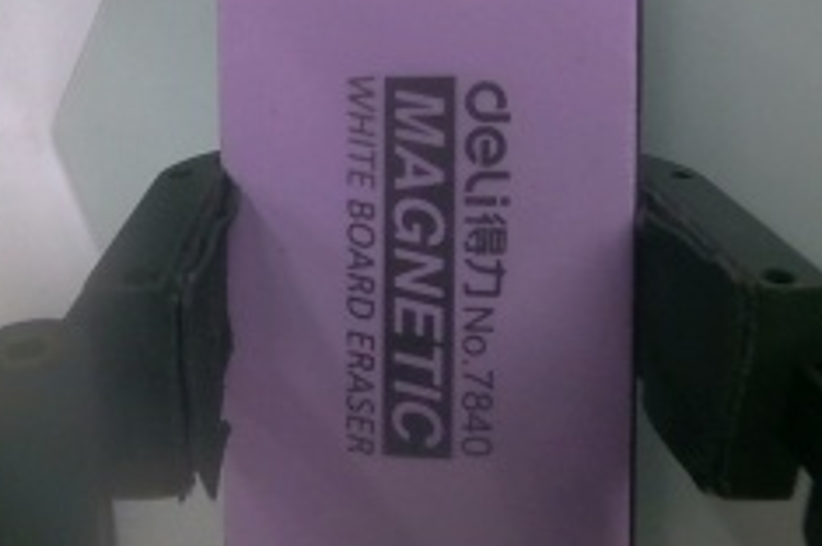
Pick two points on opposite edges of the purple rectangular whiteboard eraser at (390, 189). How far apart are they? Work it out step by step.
Real size ≈ 4.4 cm
Edges: (239, 189), (634, 189)
Size in pixels = 634 − 239 = 395 px
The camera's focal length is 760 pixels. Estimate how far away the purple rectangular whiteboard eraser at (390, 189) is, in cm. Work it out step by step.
Depth = focal length × real size ÷ size in pixels = 760 × 4.4 ÷ 395 = 8.5 cm
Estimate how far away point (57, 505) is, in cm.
5.0
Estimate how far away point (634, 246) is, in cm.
8.3
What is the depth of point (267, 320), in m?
0.09
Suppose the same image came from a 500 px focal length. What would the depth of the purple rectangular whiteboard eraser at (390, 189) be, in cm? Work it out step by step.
Depth = focal length × real size ÷ size in pixels = 500 × 4.4 ÷ 395 = 5.6 cm
